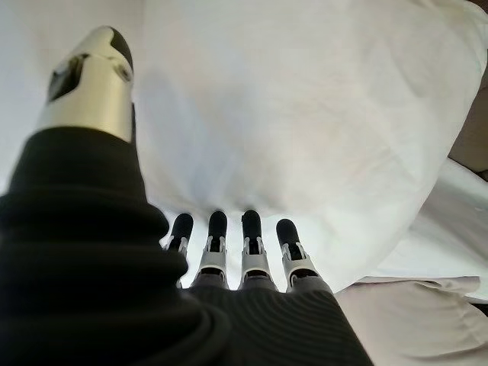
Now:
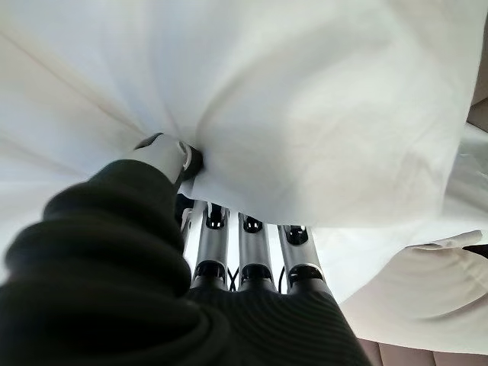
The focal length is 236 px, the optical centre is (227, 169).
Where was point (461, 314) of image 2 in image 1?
[448, 360]
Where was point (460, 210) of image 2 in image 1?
[461, 250]
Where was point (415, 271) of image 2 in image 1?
[412, 305]
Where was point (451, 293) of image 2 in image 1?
[442, 336]
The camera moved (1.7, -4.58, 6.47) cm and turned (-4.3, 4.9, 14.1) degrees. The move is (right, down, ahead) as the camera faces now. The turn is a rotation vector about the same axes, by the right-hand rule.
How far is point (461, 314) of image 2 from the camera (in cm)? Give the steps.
In image 1: (448, 360)
Lens distortion: too large to triangulate
Depth ≈ 41.5 cm
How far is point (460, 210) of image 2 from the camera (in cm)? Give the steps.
In image 1: (461, 250)
Lens distortion: too large to triangulate
Depth ≈ 31.8 cm
